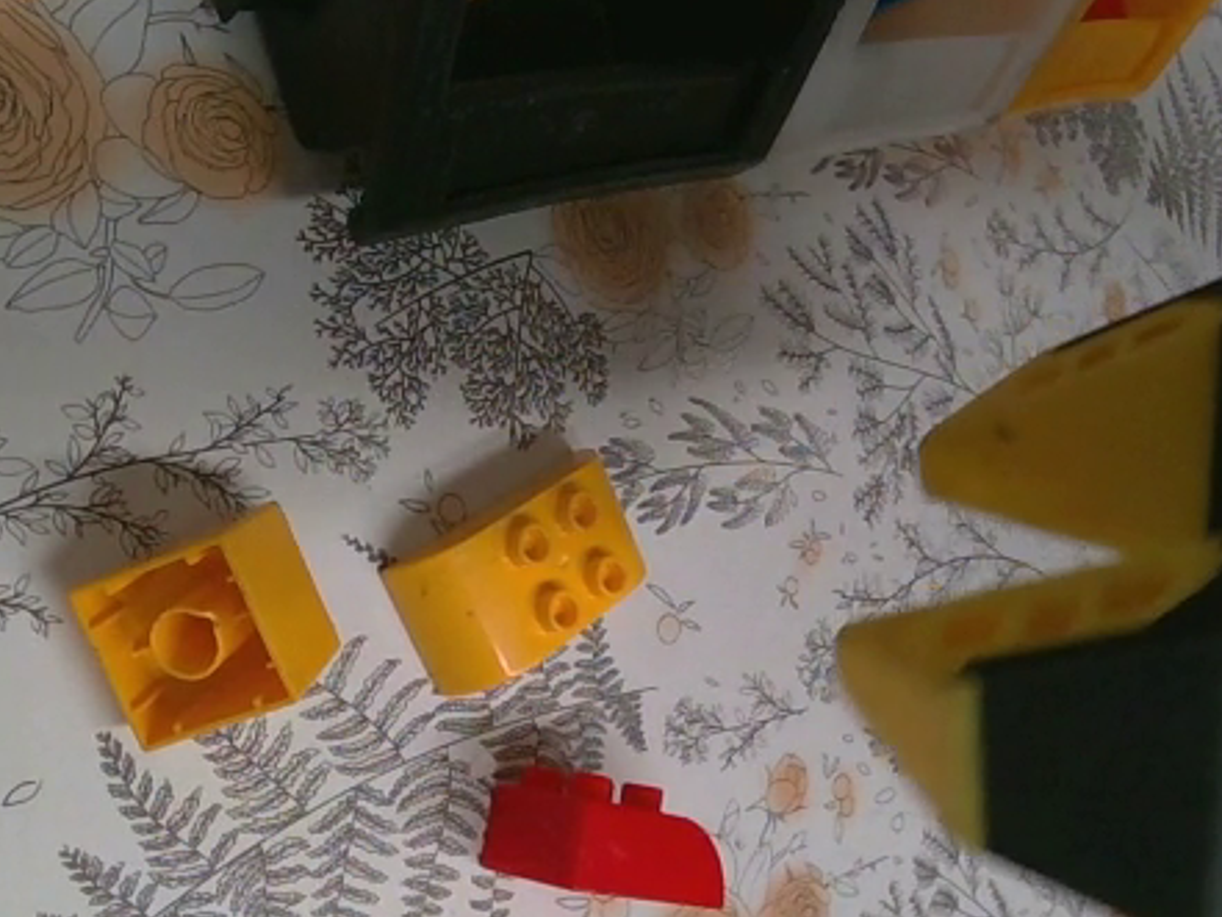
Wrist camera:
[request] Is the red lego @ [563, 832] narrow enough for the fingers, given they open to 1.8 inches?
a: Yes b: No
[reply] a
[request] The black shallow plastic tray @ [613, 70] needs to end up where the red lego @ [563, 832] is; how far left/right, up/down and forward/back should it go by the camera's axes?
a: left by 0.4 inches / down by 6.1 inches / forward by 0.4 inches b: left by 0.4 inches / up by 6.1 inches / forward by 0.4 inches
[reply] a
